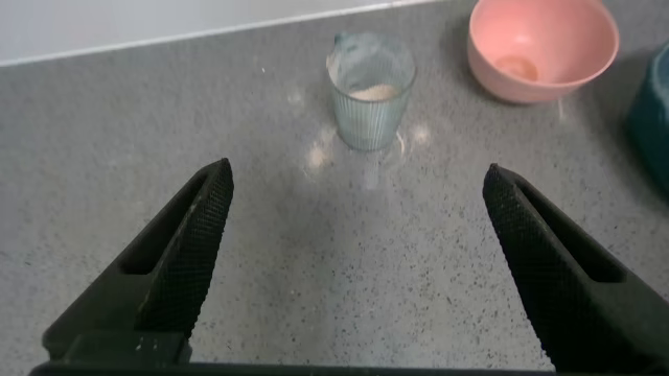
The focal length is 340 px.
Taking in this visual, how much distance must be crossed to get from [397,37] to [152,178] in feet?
1.202

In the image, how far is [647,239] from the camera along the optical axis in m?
0.336

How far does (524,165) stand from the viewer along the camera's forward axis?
0.375 meters

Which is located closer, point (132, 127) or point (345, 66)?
point (345, 66)

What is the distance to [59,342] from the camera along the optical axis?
6.0 cm

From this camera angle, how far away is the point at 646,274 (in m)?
0.325

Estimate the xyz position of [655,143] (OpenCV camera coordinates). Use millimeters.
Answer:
(315, -42, 322)

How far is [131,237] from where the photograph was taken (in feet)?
1.238

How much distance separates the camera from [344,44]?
32.8 centimetres

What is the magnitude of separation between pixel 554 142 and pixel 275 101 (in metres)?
0.335

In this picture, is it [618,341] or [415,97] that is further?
[415,97]

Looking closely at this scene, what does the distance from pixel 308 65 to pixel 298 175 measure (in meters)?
0.162

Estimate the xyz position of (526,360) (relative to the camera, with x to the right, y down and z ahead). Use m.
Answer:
(0.181, 0.159, 0.306)

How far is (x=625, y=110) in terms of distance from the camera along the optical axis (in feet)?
1.282

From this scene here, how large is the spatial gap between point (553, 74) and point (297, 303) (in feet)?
1.291

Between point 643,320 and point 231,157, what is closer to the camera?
point 643,320

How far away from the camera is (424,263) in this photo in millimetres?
344

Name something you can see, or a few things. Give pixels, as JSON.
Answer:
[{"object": "little beige powder", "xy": [373, 93]}]
